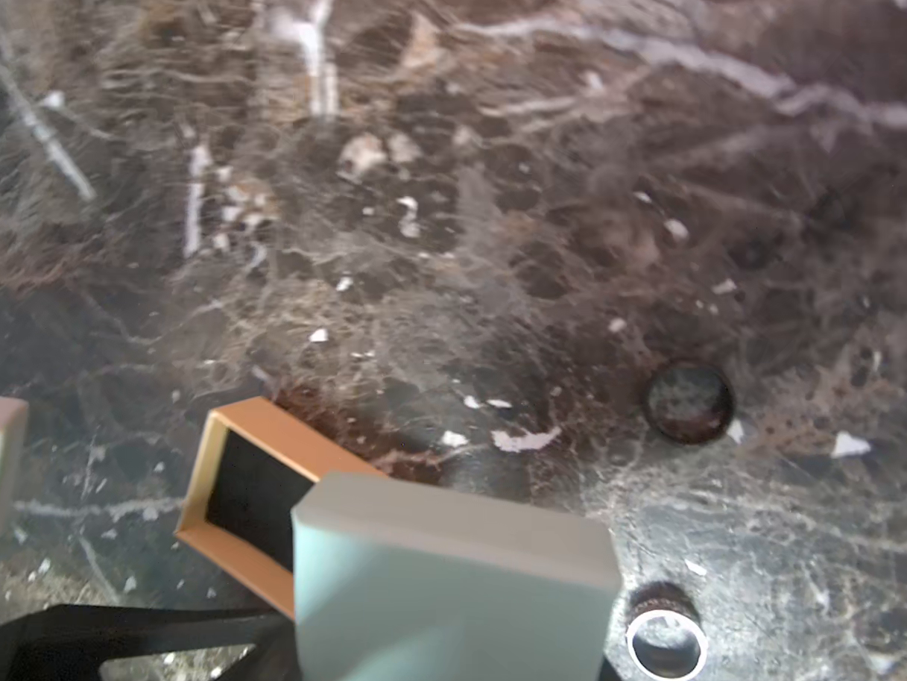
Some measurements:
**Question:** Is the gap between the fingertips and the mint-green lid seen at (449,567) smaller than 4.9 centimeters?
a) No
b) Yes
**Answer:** b) Yes

